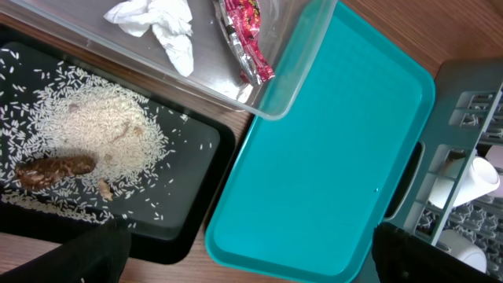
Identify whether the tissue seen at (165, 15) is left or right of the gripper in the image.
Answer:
left
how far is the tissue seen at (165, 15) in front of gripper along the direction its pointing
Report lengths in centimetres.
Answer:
about 21.4 cm
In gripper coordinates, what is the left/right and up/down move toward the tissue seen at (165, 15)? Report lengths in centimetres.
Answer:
8.8 cm to the left; 7.5 cm up
